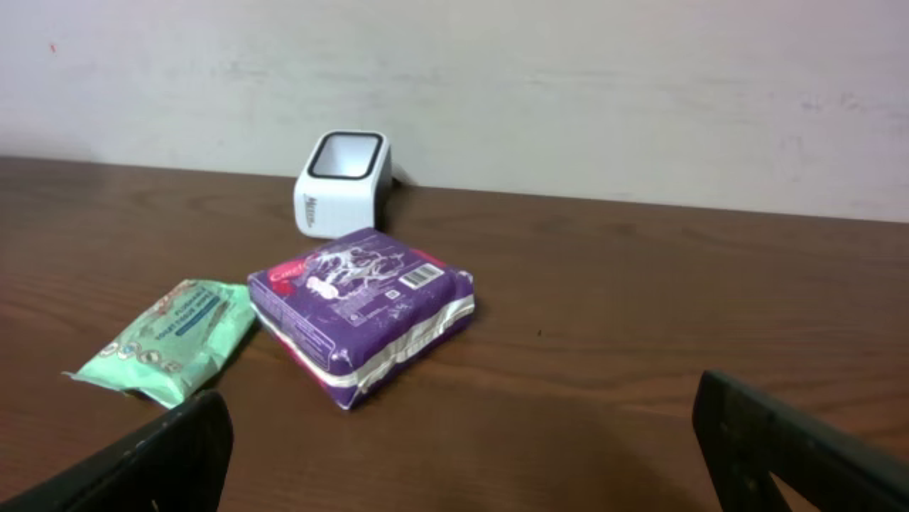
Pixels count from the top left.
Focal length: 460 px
Relative to the point where the closed fingertips meet, find the position of the mint-green packet along the camera axes x forward, y left, z up. Give the answer in cm.
(21.6, 18.8, -3.0)

pos of the purple pack relative to cam, x forward, y left, z up, in cm
(31.0, 5.8, -3.1)

Estimate the white barcode scanner's position minus the fingertip point, component-wise along the camera axes x forward, y left, z up, in cm.
(37.4, 10.9, 10.3)

